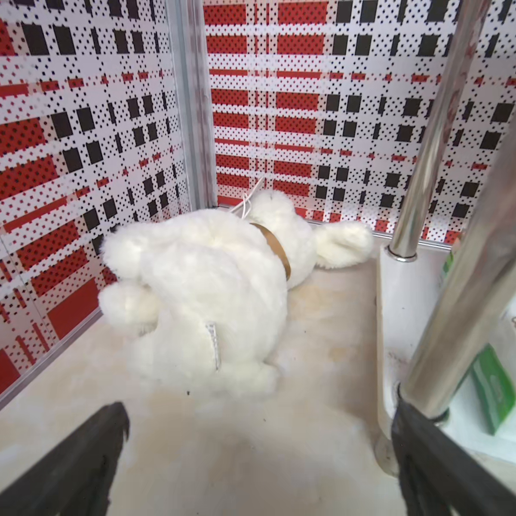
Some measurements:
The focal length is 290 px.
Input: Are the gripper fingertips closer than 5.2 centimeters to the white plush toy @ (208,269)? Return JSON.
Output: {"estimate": false}
